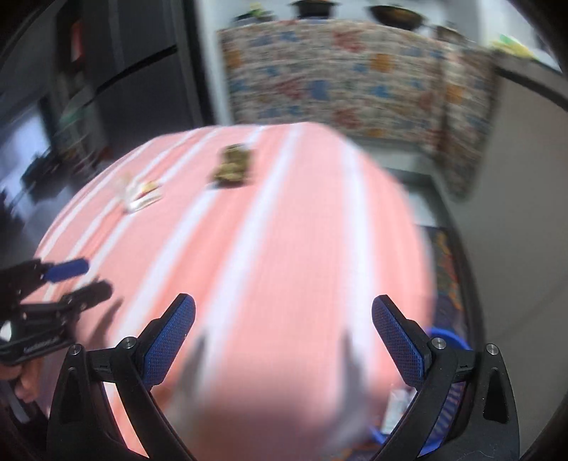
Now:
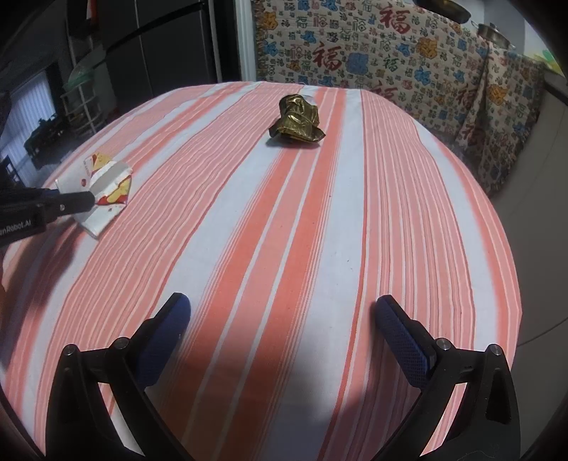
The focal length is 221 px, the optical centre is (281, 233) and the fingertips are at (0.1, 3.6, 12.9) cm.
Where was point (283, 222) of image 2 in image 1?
[213, 247]
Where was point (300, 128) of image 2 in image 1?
[237, 172]
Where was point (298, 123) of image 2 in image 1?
[233, 170]
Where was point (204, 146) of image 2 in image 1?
[172, 191]
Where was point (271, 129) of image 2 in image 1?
[217, 175]
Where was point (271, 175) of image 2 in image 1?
[211, 212]
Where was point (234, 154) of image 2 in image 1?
[190, 196]
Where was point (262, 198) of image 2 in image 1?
[200, 231]
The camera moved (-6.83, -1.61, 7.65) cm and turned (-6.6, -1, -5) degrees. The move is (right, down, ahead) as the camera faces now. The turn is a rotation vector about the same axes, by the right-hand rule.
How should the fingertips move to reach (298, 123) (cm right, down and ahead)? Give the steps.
In image 1: (233, 170)
Lens distortion: too large to triangulate
Estimated depth: about 19.7 cm
Right of the camera: about 1.7 cm
Down from the camera: about -10.8 cm
Offset = (right, down, depth) - fingertips = (1.7, -10.8, 19.7) - (0.1, 3.6, 12.9) = (1.6, -14.4, 6.8) cm
Between the fingers? no
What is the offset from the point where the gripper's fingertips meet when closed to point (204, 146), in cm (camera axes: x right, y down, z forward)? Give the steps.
In image 1: (172, 191)
Lens distortion: too large to triangulate
Estimated depth: about 20.9 cm
Right of the camera: about -8.1 cm
Down from the camera: about -9.2 cm
Offset = (right, down, depth) - fingertips = (-8.1, -9.2, 20.9) - (0.1, 3.6, 12.9) = (-8.2, -12.8, 8.0) cm
Between the fingers? no
